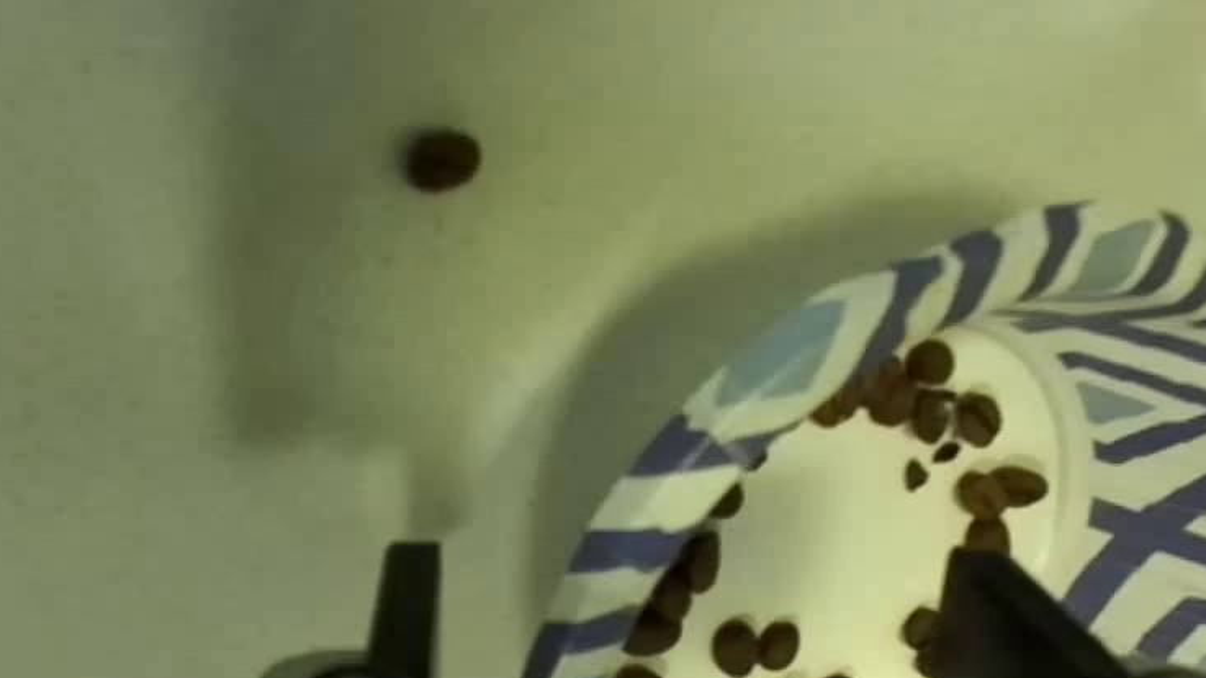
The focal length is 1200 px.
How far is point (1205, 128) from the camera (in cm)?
20.3
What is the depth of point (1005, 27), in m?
0.179
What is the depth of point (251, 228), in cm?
15.0
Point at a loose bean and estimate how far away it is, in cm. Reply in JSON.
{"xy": [442, 161], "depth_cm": 15.3}
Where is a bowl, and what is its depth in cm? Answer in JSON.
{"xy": [1188, 439], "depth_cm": 20.2}
